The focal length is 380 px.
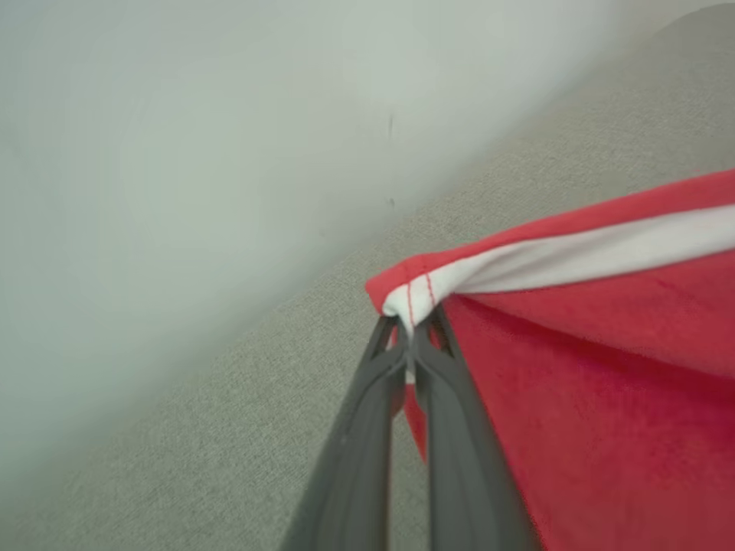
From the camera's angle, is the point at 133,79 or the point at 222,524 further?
the point at 133,79

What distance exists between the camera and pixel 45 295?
11.09 inches

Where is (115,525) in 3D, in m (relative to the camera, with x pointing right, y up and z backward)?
(-0.119, -0.118, -0.175)

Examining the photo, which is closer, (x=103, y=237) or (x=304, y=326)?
(x=304, y=326)

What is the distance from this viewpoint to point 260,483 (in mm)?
165

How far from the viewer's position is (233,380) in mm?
224

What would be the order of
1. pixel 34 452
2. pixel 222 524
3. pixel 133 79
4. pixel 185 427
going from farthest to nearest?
pixel 34 452, pixel 133 79, pixel 185 427, pixel 222 524

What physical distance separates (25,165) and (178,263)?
115 millimetres

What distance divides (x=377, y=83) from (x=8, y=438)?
1.429ft

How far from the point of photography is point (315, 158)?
1.177 feet

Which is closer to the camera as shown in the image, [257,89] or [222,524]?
[222,524]

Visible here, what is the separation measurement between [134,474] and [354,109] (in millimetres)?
328

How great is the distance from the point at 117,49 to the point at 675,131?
0.396 m

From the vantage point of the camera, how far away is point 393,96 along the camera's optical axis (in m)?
0.374

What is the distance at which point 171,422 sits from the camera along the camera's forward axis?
0.215 meters

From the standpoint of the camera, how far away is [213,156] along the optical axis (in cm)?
30.9

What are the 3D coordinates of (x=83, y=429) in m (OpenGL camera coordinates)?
(-0.250, -0.136, -0.335)

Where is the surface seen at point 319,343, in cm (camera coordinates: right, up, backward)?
(-2.8, -4.0, -22.1)

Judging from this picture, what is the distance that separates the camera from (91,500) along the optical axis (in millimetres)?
192

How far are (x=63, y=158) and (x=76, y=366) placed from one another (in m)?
0.164

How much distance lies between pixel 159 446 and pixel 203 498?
0.052 meters

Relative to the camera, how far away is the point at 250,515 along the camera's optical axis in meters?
0.156

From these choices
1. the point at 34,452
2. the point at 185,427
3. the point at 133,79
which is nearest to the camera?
the point at 185,427
